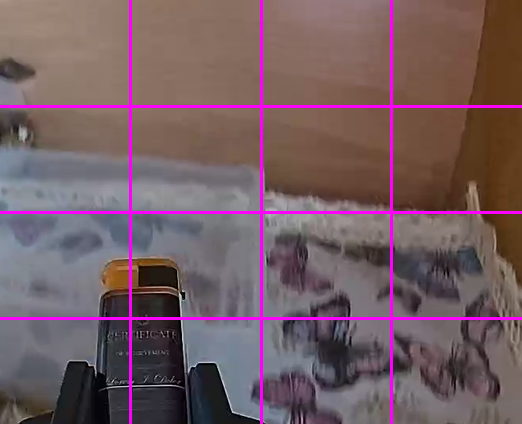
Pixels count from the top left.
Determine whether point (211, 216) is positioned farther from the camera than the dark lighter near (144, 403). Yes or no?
Yes.
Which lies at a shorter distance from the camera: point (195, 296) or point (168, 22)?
point (195, 296)
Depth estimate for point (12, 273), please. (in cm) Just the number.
30.4
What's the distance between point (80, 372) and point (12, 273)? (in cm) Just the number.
23.9
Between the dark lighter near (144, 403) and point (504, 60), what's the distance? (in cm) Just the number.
39.8
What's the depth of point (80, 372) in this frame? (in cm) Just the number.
10.2
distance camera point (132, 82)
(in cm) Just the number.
44.6
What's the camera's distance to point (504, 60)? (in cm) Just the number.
37.2
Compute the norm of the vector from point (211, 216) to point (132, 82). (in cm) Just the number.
15.3
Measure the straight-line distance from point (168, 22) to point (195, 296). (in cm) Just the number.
25.3
